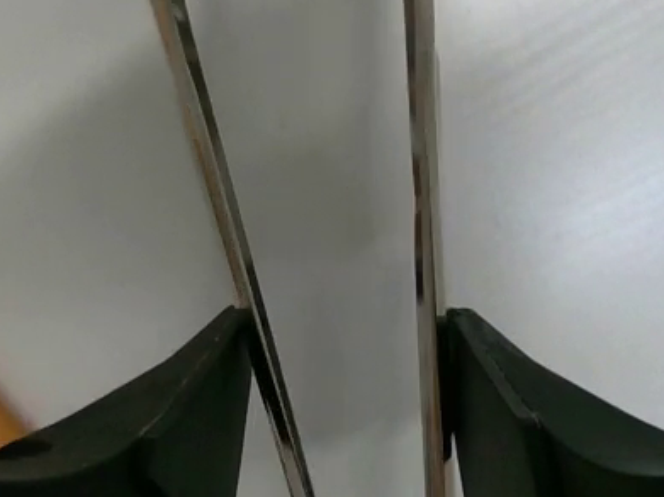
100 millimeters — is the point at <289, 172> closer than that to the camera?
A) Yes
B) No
B

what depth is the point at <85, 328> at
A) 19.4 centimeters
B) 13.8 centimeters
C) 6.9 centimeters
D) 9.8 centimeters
A

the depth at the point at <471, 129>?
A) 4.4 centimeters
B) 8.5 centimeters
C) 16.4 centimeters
C

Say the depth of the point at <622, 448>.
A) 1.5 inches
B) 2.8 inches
B

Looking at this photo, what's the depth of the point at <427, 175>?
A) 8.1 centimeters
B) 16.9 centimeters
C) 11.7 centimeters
B

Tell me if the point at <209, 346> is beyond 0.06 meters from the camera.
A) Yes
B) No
A

